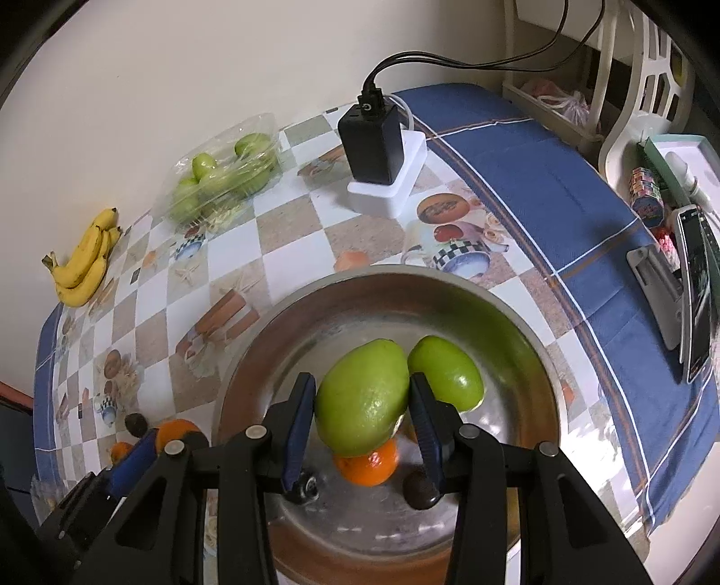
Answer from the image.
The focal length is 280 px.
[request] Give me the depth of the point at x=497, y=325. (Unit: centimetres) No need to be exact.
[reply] 16 centimetres or so.
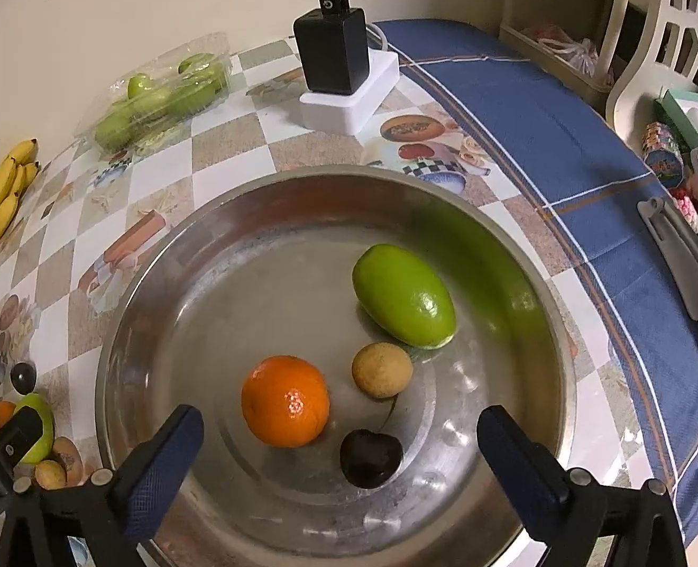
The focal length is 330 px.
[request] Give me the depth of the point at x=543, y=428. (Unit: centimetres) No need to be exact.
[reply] 11 centimetres or so.
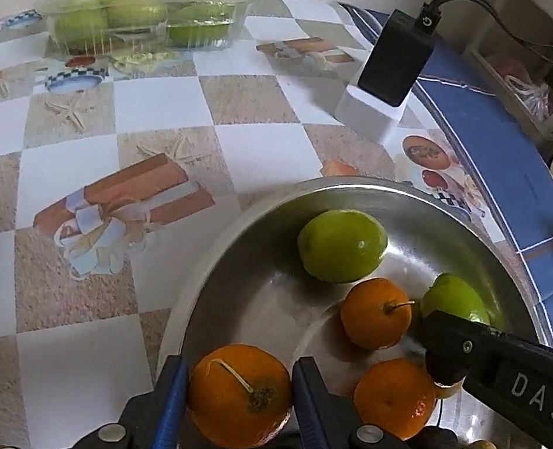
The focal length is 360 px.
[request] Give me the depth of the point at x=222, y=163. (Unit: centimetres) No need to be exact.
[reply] 22 centimetres or so.
